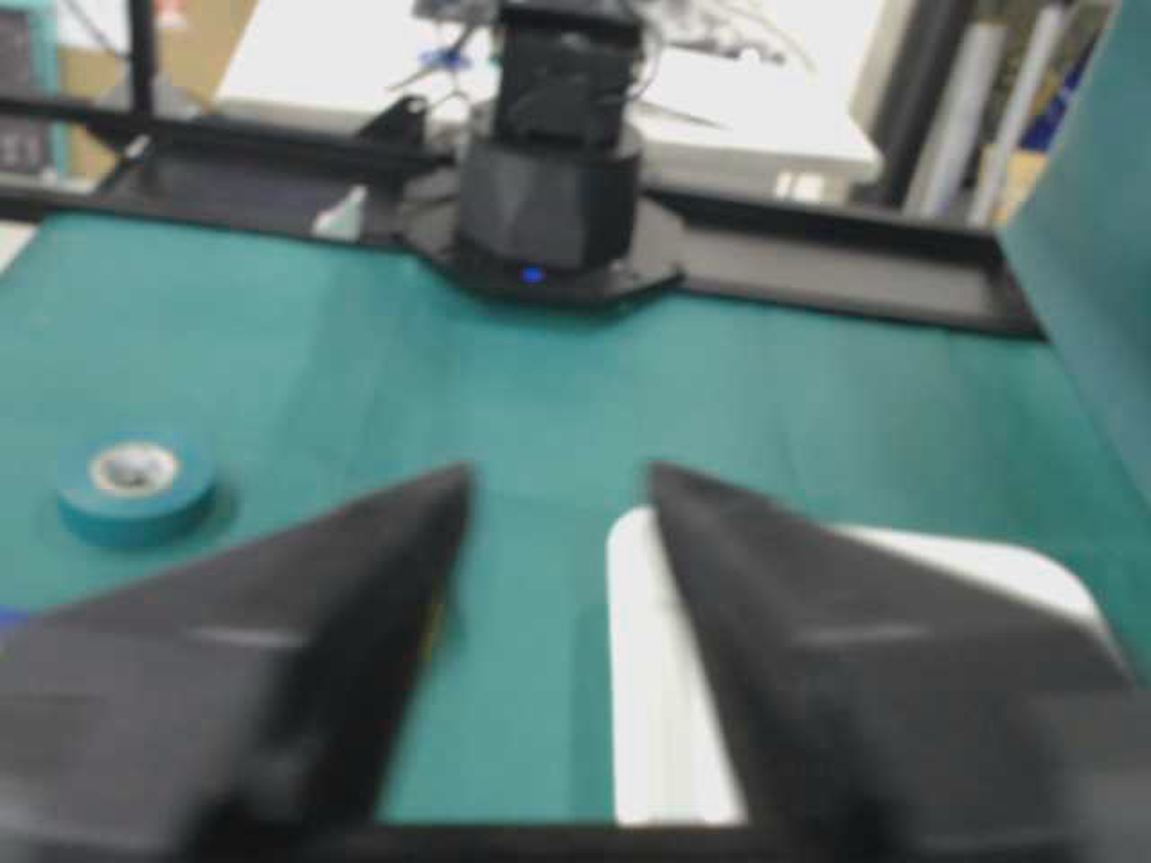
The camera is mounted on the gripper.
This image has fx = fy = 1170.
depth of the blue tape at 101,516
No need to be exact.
20 in.
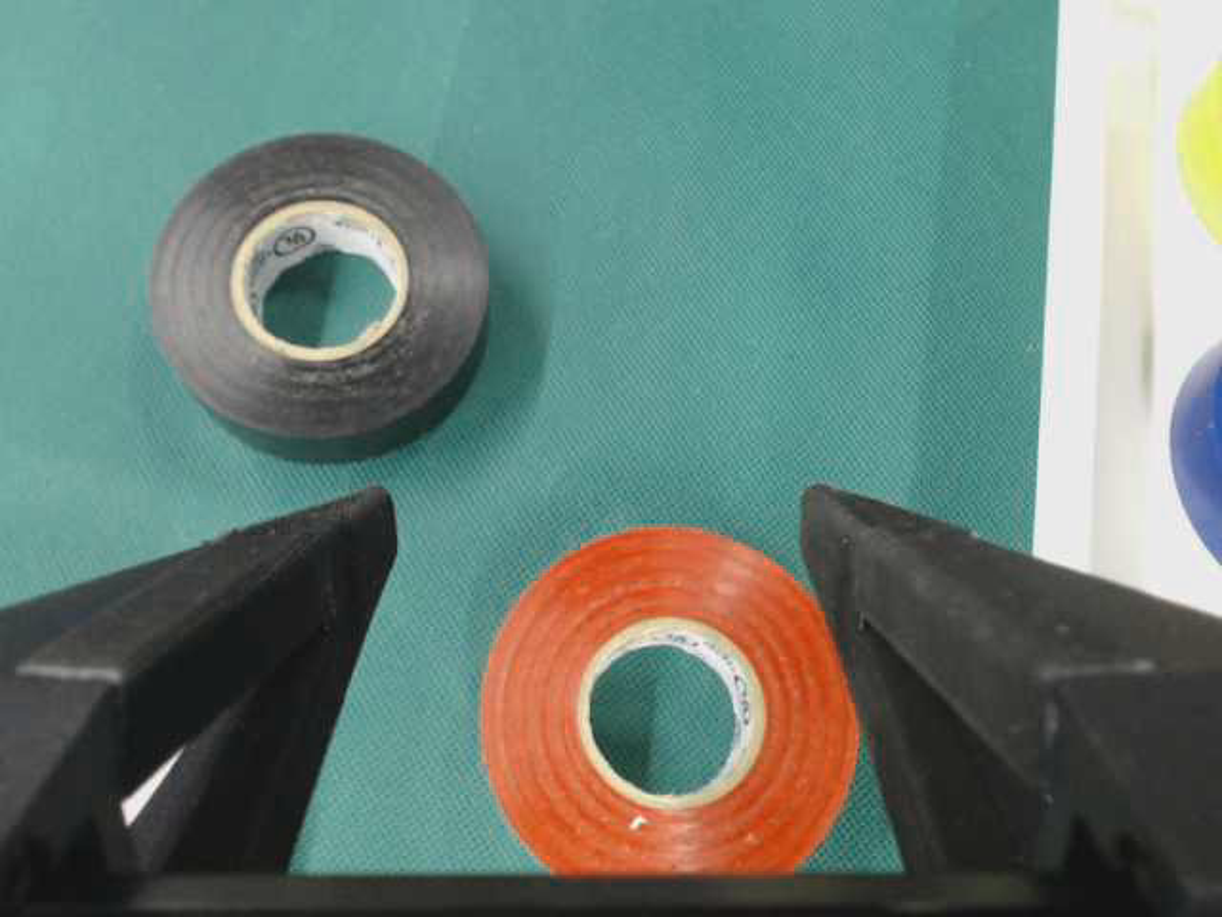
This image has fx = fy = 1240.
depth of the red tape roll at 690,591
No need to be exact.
10 in.
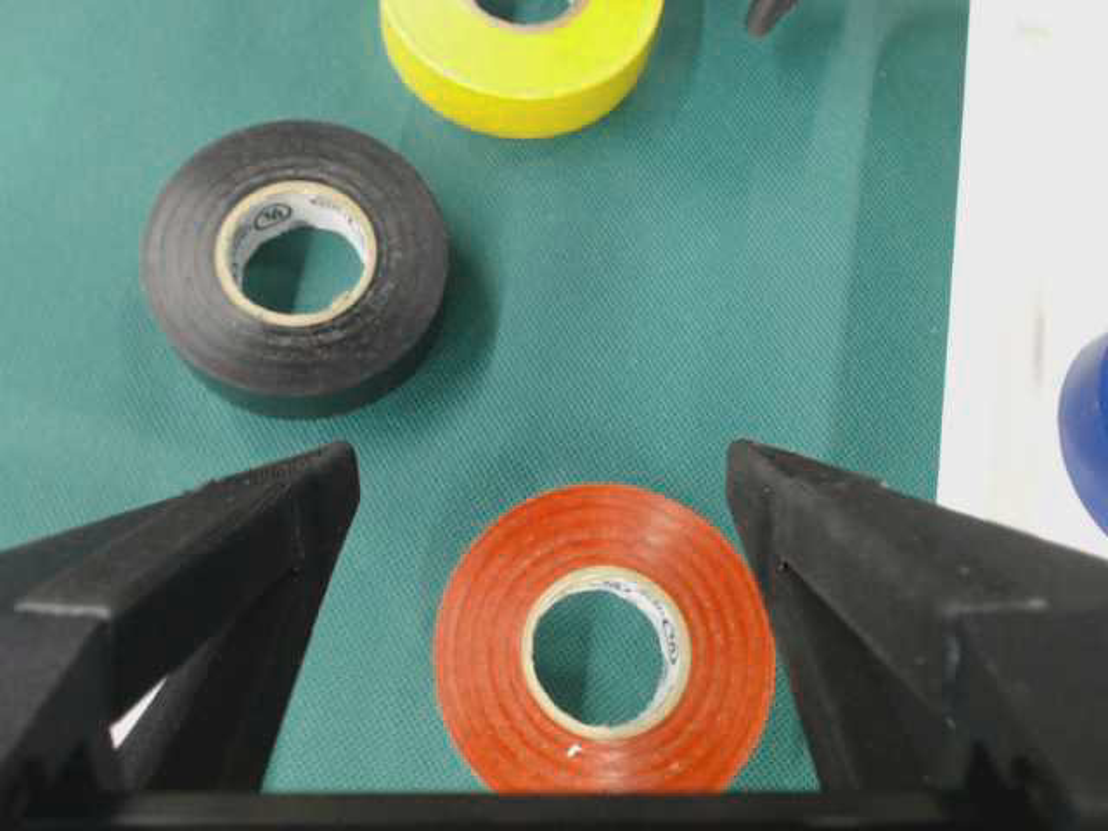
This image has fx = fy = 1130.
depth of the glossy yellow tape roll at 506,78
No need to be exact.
11 in.
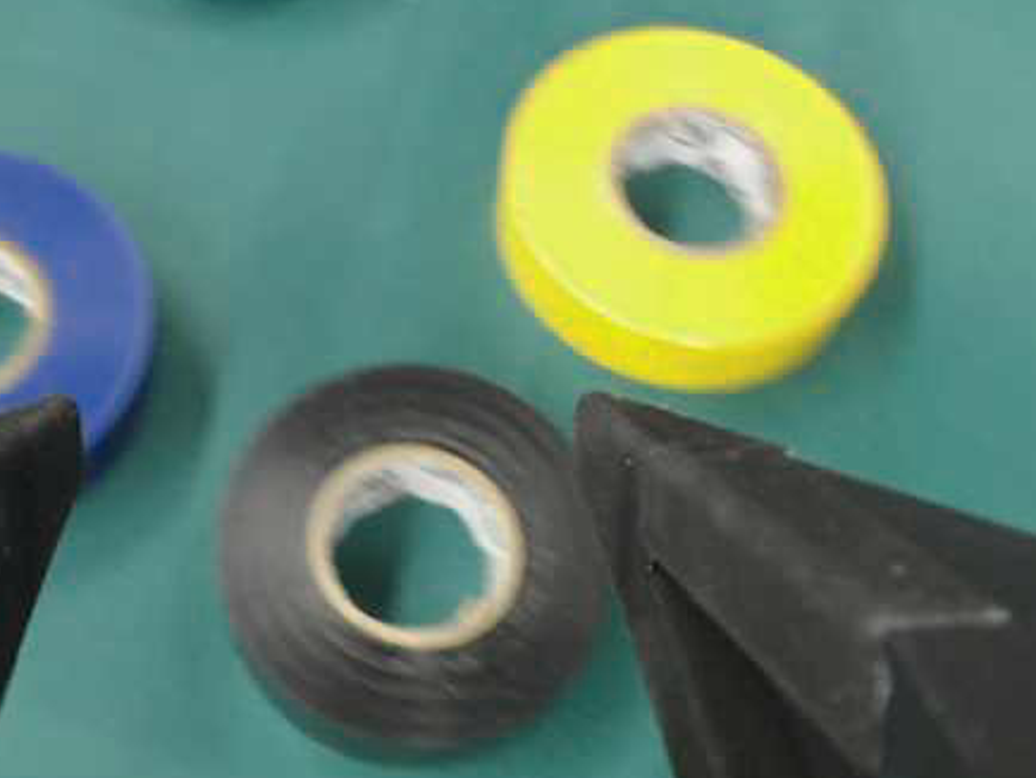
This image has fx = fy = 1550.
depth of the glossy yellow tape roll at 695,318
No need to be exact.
11 in.
